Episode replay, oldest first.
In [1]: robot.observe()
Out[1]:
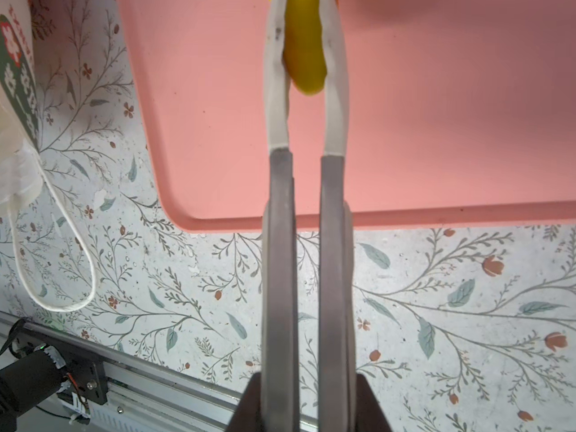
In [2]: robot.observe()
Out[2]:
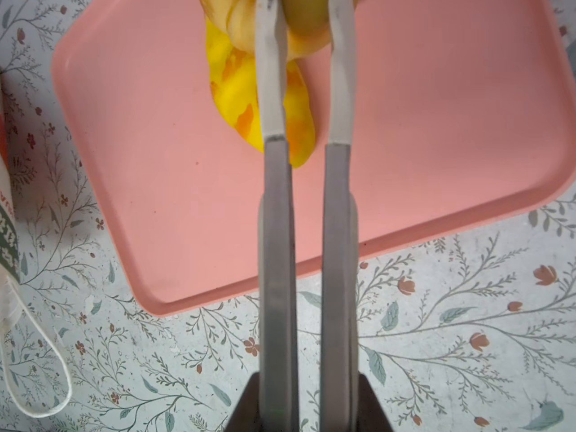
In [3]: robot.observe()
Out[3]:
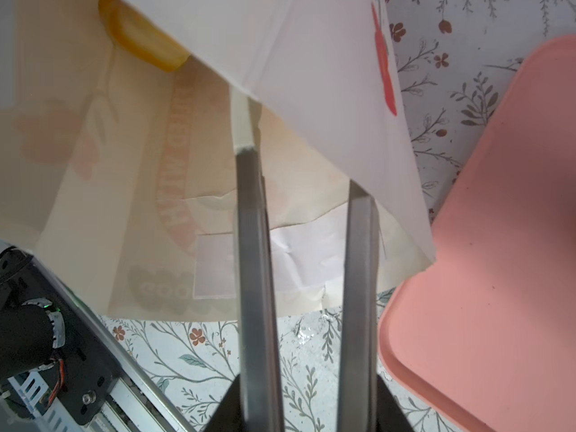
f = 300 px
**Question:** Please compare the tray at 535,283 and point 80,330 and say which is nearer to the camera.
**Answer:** tray at 535,283

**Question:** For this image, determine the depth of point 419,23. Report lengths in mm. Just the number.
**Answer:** 246

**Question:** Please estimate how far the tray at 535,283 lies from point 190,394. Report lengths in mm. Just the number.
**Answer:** 309

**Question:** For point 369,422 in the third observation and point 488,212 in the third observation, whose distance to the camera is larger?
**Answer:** point 488,212 in the third observation

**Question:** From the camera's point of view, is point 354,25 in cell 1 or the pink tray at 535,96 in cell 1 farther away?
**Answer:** point 354,25 in cell 1

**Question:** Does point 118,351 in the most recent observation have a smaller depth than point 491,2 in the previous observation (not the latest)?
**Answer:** Nope.

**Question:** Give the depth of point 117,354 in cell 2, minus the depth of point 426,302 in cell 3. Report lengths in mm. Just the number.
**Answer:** 155

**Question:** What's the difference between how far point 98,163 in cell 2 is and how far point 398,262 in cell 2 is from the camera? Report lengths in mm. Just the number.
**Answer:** 120

